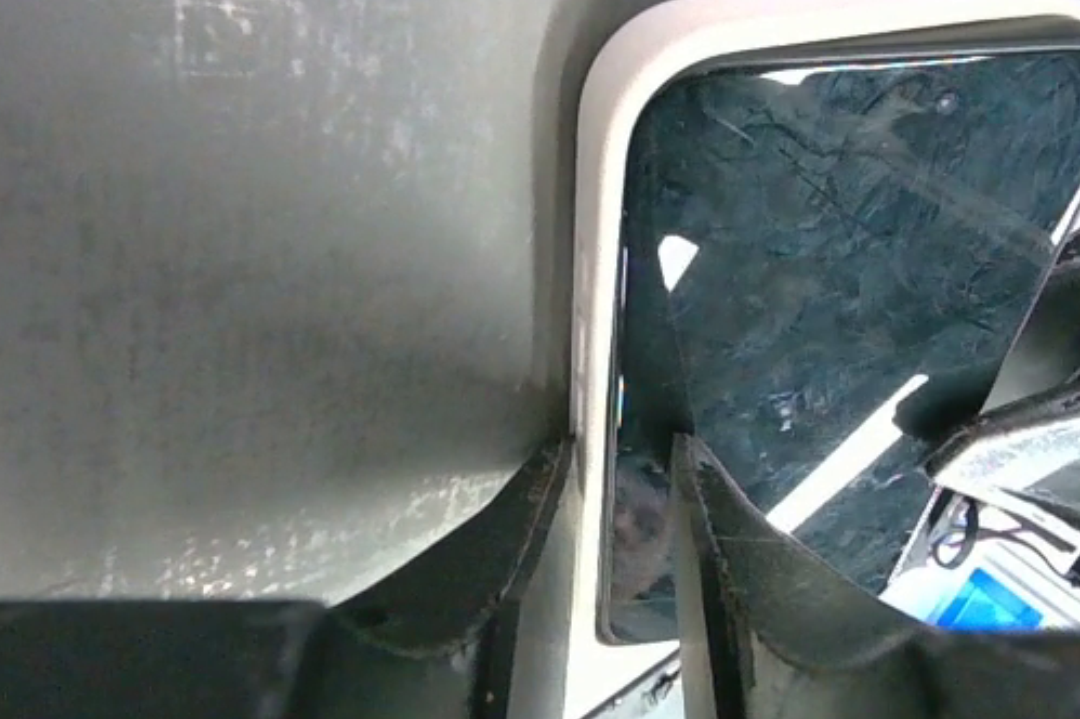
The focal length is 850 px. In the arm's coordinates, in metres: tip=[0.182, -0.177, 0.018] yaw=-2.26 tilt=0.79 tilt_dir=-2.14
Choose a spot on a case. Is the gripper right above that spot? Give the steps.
Case: pixel (596, 154)
Where the gripper would land: (622, 458)
Error right in the picture ≈ -0.001 m
Error up in the picture ≈ 0.061 m
Picture right, in the arm's axes = (cos(yaw), sin(yaw)) = (cos(-2.26), sin(-2.26)) = (-0.636, -0.772)
Picture up, in the arm's axes = (-sin(yaw), cos(yaw)) = (0.772, -0.636)
Move = error right · picture right + error up · picture up = -0.001 · (-0.636, -0.772) + 0.061 · (0.772, -0.636) = (0.048, -0.038) m
New position = tip + move = (0.182, -0.177) + (0.048, -0.038) = (0.230, -0.215) m
Length of the move = √(0.048² + (-0.038)²) = 0.061 m
Lined up (within 0.02 m)? 0.061 ≥ 0.02, so no
